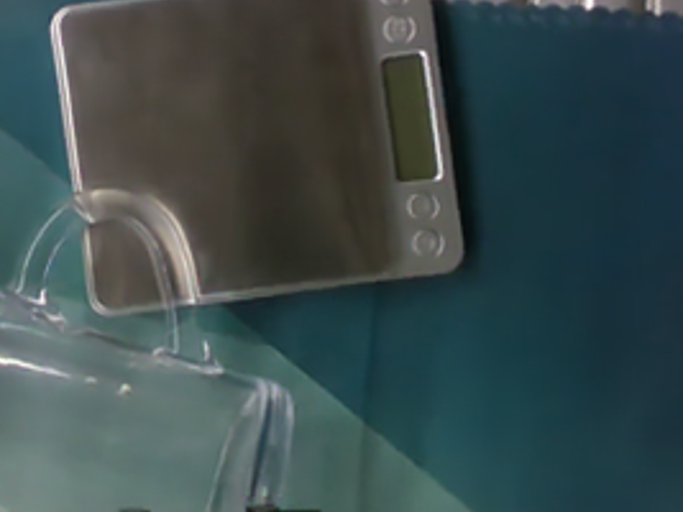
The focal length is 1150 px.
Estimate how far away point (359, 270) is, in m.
0.383
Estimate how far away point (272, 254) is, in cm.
38.4
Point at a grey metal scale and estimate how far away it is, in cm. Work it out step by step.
Position in the image: (254, 108)
Edge pixels: (73, 164), (443, 114)
Apparent size = √((443 - 73)² + (164 - 114)²) = 373 px
True size ≈ 12.4 cm
Depth = focal length × true size / apparent size = 1150 × 12.4 / 373 = 38.2 cm
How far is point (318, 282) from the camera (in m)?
0.384
